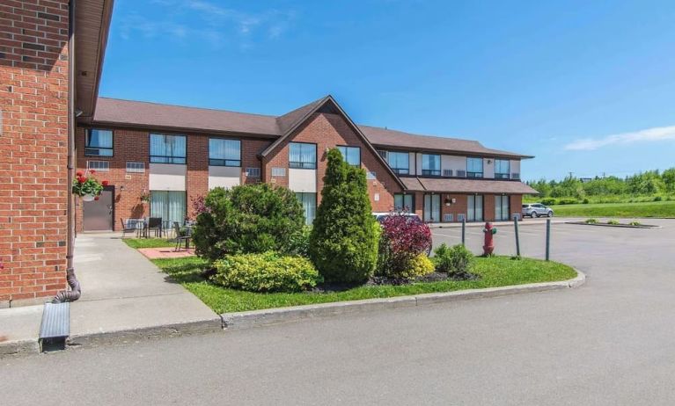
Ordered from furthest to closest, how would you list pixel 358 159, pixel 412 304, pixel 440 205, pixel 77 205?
pixel 440 205 → pixel 358 159 → pixel 77 205 → pixel 412 304

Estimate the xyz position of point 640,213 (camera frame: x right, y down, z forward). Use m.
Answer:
(33.01, 1.10, 47.97)

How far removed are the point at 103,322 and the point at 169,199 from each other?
19.7 meters

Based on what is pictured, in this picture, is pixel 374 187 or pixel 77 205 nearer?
pixel 77 205

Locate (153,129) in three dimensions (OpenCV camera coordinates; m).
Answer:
(-9.72, -3.88, 23.25)

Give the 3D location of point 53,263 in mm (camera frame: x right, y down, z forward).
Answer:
(-3934, 834, 6090)

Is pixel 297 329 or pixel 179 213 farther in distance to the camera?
pixel 179 213

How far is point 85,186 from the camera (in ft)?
34.1

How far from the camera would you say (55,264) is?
20.0 ft

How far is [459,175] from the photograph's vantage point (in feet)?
122

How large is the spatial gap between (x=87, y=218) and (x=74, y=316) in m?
18.5

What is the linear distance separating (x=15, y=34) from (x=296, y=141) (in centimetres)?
2101

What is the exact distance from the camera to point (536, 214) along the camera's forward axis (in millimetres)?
47719

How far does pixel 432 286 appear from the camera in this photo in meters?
7.70

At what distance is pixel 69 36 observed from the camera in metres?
6.34

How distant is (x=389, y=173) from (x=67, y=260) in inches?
979

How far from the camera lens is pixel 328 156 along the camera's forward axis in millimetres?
7961

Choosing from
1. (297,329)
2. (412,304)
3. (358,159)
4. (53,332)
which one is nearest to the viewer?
(53,332)

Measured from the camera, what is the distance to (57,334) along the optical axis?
15.6 ft

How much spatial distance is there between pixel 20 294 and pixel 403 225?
6.12 metres

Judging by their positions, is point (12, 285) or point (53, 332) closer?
point (53, 332)

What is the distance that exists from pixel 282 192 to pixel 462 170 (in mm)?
30939

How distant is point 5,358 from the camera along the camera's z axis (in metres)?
4.52
